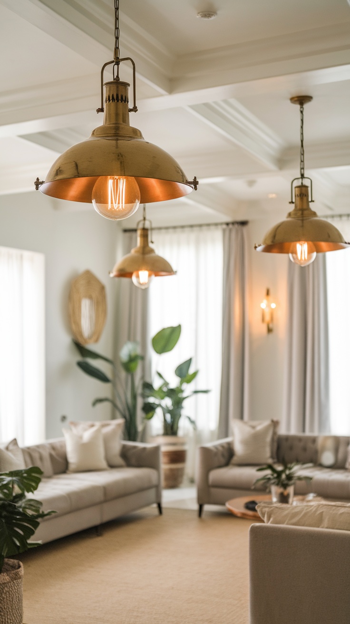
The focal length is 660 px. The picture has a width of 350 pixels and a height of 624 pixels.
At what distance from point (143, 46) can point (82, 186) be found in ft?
6.08

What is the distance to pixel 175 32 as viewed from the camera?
139 inches

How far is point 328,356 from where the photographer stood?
24.7ft

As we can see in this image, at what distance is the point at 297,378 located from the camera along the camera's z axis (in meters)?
7.55

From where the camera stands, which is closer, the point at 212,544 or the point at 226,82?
the point at 226,82

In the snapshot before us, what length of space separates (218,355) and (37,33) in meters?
5.27

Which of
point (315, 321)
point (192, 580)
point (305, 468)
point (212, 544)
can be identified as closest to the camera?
point (192, 580)

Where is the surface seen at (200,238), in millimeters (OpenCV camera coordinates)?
(322, -935, 8359)

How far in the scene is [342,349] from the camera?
7.52m

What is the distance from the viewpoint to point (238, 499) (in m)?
5.26

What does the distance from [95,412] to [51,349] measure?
125 cm

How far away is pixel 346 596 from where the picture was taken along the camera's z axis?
8.92 ft

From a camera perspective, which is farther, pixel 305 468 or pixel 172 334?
pixel 172 334

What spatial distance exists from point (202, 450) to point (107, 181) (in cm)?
479

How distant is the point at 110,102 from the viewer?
6.25ft

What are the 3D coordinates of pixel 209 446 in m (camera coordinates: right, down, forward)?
(0.33, 1.29, 6.37)

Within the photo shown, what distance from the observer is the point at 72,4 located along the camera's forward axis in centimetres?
299

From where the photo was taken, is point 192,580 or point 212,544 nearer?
point 192,580

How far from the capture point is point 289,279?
7754 mm

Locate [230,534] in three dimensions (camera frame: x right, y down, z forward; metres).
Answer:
(0.47, 1.87, 5.56)

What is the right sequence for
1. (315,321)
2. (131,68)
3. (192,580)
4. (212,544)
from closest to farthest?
(131,68) → (192,580) → (212,544) → (315,321)

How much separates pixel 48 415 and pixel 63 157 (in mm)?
5769

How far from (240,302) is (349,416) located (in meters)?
1.86
